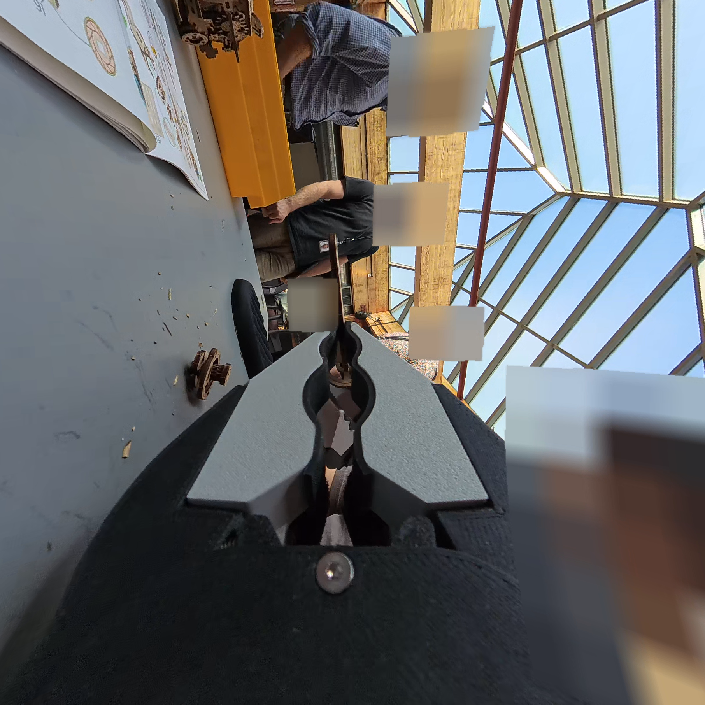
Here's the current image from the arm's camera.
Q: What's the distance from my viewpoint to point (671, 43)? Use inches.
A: Its depth is about 139.2 inches.
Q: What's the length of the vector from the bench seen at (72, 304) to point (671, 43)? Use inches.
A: They're about 234.2 inches apart.
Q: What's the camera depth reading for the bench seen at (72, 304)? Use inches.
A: Roughly 3.5 inches.
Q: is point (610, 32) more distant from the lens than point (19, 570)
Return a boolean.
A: true
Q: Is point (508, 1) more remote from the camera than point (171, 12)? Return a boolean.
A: true
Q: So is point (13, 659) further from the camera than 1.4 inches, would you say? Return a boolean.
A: true
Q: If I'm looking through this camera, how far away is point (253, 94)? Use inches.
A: I'd estimate 17.2 inches.
